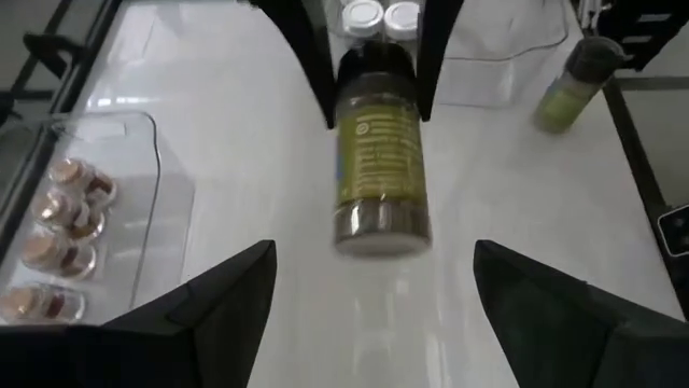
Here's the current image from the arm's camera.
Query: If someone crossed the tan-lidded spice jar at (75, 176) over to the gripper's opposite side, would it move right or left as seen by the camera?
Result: right
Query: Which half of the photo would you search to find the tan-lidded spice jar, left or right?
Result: left
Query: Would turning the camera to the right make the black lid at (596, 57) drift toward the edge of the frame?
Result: no
